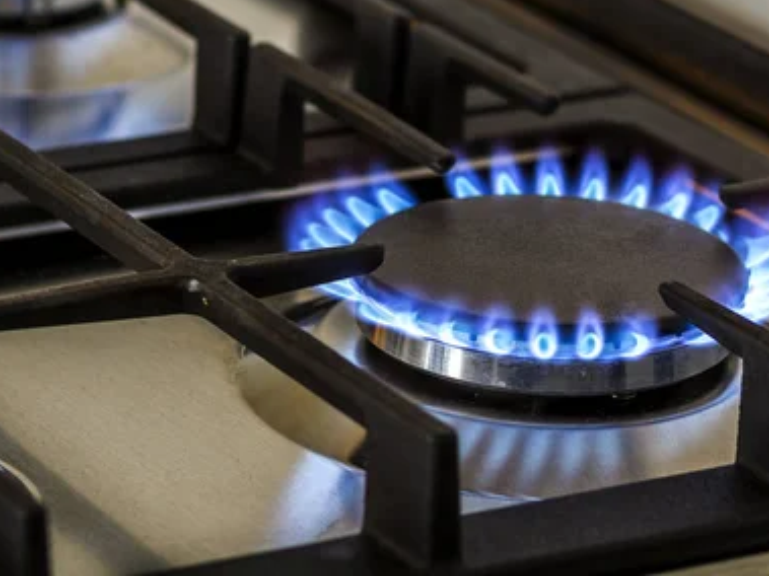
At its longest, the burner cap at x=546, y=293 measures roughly 3.8 inches.
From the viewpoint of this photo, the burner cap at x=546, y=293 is 35.6 inches away.
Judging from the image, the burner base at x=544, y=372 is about 3.6 inches long.
